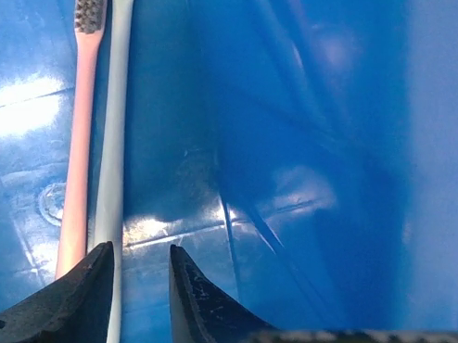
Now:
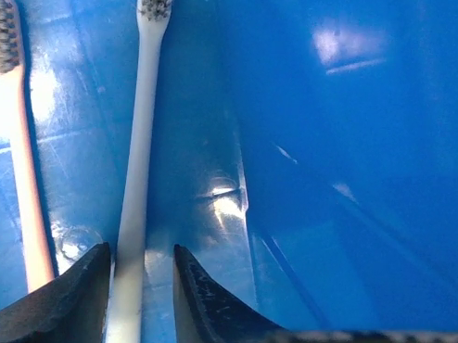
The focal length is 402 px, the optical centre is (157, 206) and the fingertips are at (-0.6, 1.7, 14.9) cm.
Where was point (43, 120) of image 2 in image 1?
[29, 82]
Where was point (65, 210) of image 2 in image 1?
[47, 169]
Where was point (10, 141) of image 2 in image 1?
out of view
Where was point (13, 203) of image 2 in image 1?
out of view
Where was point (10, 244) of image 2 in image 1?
out of view
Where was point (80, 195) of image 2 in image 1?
[60, 153]
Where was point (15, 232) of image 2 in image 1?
[0, 190]
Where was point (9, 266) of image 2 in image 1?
out of view
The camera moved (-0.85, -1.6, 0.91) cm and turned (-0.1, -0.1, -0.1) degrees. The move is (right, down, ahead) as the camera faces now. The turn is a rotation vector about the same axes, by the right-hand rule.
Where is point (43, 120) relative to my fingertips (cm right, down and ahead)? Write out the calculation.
Same point in image 1: (29, 82)
Lens distortion: small
With the camera's turn undone = (29, 82) rotated by (0.1, 0.1, 0.1) degrees = (30, 81)
Disparity in y = 81 - 120 = -39 px
Pixels from centre = 81 - 206 = -125 px
Depth = (focal length * move down - pixels from centre * move ahead) / disparity = (402 * (-1.6) - (-125) * 0.91) / (-39) = (-643.2 - (-113.75)) / (-39) = -529.45 / (-39) = 13.6 cm
Right of the camera = (x - centre x) * depth / focal length = (43 - 157) * 13.6 / 402 = -3.9 cm
Down from the camera = (y - centre y) * depth / focal length = (120 - 206) * 13.6 / 402 = -2.9 cm
From the fingertips = (right, down, depth) - fingertips = (-3.9, -2.9, 13.6) - (-0.6, 1.7, 14.9) = (-3.3, -4.6, -1.3) cm
Would closing now pinch that exact spot? no
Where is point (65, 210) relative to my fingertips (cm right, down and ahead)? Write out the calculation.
Same point in image 1: (47, 169)
Lens distortion: small
With the camera's turn undone = (47, 169) rotated by (0.1, 0.1, 0.1) degrees = (48, 168)
Disparity in y = 168 - 210 = -42 px
Pixels from centre = 168 - 206 = -38 px
Depth = (focal length * move down - pixels from centre * move ahead) / disparity = (402 * (-1.6) - (-38) * 0.91) / (-42) = (-643.2 - (-34.58)) / (-42) = -608.62 / (-42) = 14.5 cm
Right of the camera = (x - centre x) * depth / focal length = (65 - 157) * 14.5 / 402 = -3.3 cm
Down from the camera = (y - centre y) * depth / focal length = (210 - 206) * 14.5 / 402 = 0.1 cm
From the fingertips = (right, down, depth) - fingertips = (-3.3, 0.1, 14.5) - (-0.6, 1.7, 14.9) = (-2.7, -1.6, -0.4) cm
Would closing now pinch that exact spot? maybe
